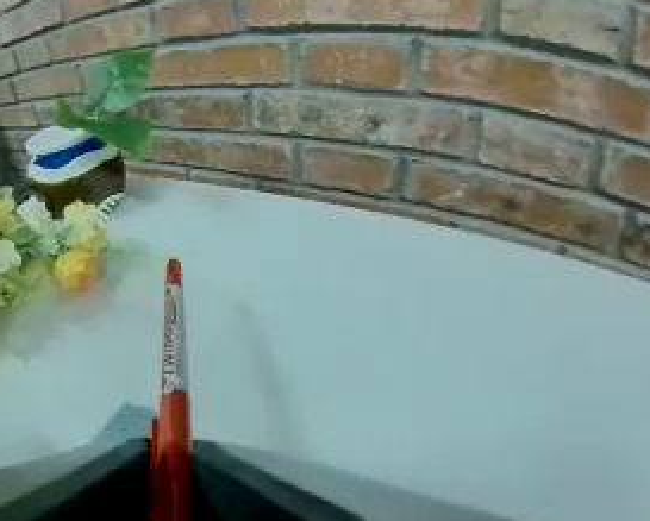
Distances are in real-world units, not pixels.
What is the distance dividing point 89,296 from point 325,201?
309mm

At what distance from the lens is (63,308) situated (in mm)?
211

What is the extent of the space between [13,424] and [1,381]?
0.039m

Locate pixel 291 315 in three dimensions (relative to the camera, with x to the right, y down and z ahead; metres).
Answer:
(-0.020, 0.034, 0.229)

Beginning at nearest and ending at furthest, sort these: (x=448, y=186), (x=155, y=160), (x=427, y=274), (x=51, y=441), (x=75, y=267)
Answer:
1. (x=51, y=441)
2. (x=75, y=267)
3. (x=427, y=274)
4. (x=448, y=186)
5. (x=155, y=160)

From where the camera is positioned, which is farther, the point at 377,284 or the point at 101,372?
the point at 377,284

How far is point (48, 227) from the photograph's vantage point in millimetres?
197

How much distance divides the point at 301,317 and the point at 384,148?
0.245 m

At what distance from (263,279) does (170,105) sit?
337 mm

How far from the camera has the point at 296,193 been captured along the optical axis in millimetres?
468

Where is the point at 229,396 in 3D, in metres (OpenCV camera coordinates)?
(-0.047, 0.073, 0.181)

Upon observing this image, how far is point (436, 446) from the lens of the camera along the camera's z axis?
0.566 feet

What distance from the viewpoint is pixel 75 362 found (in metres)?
0.180

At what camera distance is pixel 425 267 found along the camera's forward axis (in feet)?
0.891

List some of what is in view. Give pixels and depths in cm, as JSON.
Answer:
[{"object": "red pen", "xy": [172, 362], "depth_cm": 12.4}]

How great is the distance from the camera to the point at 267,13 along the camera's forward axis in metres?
0.340

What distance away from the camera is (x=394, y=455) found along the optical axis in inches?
6.59

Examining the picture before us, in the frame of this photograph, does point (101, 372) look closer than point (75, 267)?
Yes
